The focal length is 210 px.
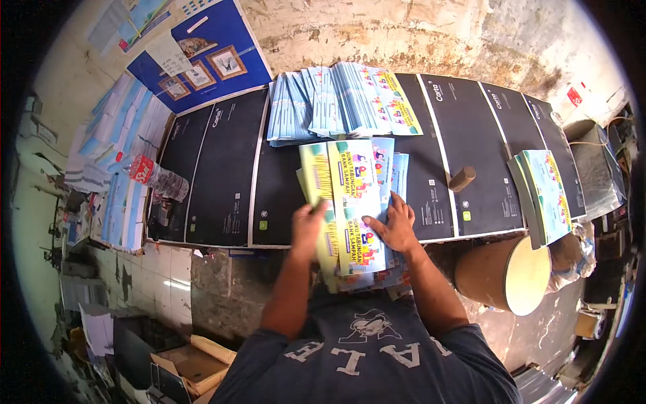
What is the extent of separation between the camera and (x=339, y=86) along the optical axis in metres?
0.597

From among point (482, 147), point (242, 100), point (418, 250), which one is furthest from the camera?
point (242, 100)

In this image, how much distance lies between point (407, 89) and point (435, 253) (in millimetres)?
987

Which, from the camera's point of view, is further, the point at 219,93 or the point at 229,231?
the point at 219,93

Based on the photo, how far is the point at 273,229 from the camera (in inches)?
21.79

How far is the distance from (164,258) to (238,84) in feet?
5.378

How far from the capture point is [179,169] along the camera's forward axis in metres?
0.663

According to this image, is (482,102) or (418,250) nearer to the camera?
(418,250)

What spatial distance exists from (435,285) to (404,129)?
43.0cm

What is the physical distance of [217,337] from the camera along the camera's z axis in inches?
49.24

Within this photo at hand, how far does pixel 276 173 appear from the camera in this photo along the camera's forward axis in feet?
1.948

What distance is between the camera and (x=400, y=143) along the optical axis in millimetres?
564

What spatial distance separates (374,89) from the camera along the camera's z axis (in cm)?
58.6

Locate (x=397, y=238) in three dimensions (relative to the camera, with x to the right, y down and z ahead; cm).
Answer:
(14.6, 7.3, 41.6)

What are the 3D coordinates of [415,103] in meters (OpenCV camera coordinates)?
(0.289, -0.334, 0.587)

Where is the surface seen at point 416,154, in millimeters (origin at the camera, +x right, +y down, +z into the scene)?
(255, -143, 549)

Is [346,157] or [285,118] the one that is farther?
[285,118]

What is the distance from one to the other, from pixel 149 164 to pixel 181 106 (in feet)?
1.567

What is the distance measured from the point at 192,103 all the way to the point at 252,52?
42.5 centimetres

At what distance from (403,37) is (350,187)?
1.809 feet

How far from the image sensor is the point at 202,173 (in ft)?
2.089

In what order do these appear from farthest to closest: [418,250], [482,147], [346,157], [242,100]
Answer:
1. [242,100]
2. [482,147]
3. [346,157]
4. [418,250]

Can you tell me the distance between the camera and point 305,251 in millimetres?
433
